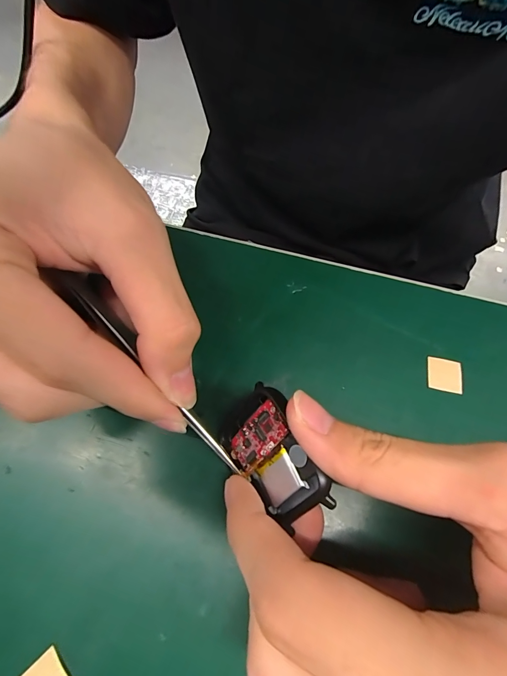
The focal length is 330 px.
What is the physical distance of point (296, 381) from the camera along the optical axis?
0.151 meters

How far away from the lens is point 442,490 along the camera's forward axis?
91 millimetres

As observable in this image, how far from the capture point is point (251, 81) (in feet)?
0.884

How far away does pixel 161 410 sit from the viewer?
0.383 ft

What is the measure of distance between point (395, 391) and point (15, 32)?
8.154 feet

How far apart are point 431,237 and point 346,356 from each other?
0.265m

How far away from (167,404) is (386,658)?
0.087m

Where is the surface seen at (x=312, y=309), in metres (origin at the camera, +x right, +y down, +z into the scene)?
(0.030, -0.014, 0.167)

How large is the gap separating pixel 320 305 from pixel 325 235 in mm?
207

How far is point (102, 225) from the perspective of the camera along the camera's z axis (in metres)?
0.109

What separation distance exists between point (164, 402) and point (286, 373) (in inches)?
2.33

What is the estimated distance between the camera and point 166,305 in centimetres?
11.1

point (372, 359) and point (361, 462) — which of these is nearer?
point (361, 462)

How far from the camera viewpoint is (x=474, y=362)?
0.157 metres

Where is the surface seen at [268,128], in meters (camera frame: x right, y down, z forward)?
(0.014, -0.191, 0.300)

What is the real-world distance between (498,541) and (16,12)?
103.45 inches

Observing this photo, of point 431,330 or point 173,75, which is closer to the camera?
point 431,330

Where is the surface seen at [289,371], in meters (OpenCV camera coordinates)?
(0.017, 0.015, 0.153)

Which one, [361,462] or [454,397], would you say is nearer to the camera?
[361,462]

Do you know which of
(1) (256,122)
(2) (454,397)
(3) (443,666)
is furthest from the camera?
(1) (256,122)

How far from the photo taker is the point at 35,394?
101mm

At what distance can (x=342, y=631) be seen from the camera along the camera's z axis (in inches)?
2.70

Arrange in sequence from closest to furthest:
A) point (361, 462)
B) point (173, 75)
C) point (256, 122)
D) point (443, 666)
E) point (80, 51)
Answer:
point (443, 666)
point (361, 462)
point (80, 51)
point (256, 122)
point (173, 75)
